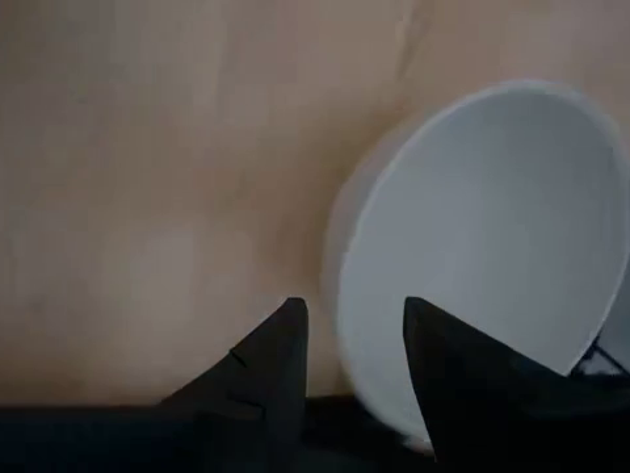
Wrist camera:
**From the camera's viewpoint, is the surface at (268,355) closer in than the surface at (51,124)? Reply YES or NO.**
YES

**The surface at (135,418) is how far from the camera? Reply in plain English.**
The camera is separated from the surface at (135,418) by 3.5 centimeters.

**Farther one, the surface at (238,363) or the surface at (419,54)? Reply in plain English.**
For the surface at (238,363) versus the surface at (419,54), the deeper object is the surface at (419,54).

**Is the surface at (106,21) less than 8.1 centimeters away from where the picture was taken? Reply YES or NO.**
NO

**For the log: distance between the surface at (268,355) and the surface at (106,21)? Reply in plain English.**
The actual distance between the surface at (268,355) and the surface at (106,21) is close to 15.8 centimeters.

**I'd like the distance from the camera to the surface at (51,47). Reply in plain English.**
The range from the camera to the surface at (51,47) is 16.2 centimeters.

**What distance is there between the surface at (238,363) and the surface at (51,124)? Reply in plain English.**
A straight line from the surface at (238,363) to the surface at (51,124) would be 15.0 centimeters long.

